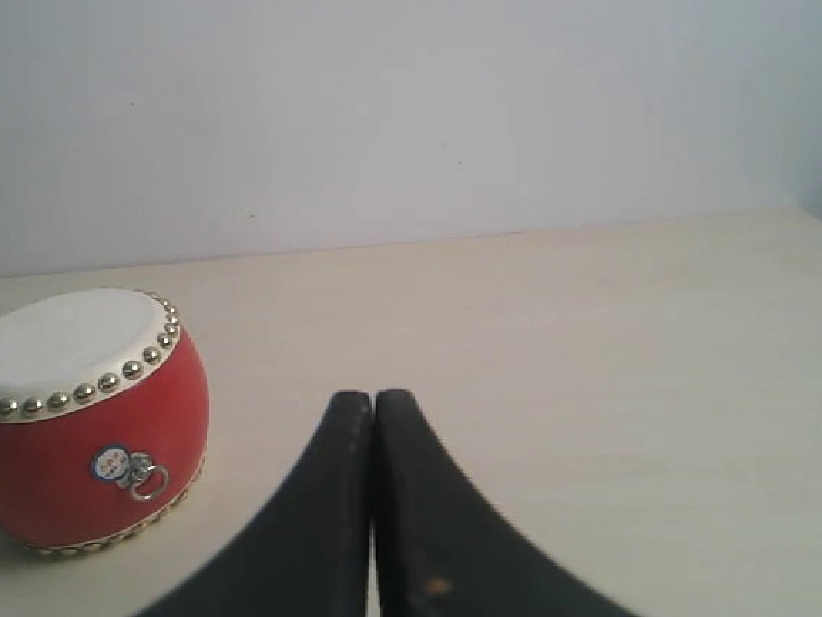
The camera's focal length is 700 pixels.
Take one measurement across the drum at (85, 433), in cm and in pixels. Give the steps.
Real size ~ 14.4 cm
Edges: (31, 303), (128, 536)
Apparent size = sqrt((128 - 31)**2 + (536 - 303)**2) = 252 px
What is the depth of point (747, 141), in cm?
67.1
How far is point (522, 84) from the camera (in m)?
0.643
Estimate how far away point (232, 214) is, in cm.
69.7
